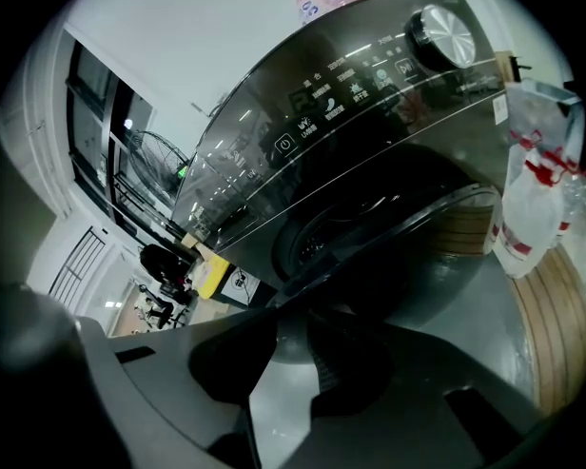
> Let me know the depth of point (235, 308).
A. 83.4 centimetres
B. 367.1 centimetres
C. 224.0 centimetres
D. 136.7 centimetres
D
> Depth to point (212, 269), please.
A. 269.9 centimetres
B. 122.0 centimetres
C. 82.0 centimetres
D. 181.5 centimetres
C
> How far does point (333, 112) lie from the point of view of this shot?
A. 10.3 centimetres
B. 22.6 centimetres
A
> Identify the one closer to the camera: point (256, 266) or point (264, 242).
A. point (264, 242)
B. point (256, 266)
A
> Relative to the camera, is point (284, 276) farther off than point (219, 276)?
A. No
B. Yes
A
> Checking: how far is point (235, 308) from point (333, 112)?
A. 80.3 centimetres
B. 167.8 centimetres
B
